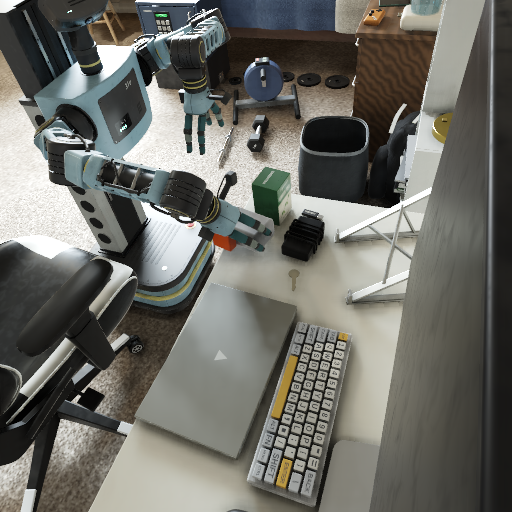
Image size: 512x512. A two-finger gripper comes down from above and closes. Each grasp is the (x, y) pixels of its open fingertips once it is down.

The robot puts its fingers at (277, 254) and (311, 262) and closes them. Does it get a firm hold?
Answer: No

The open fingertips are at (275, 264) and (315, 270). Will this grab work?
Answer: No

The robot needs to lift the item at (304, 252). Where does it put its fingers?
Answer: [[283, 238], [321, 244]]

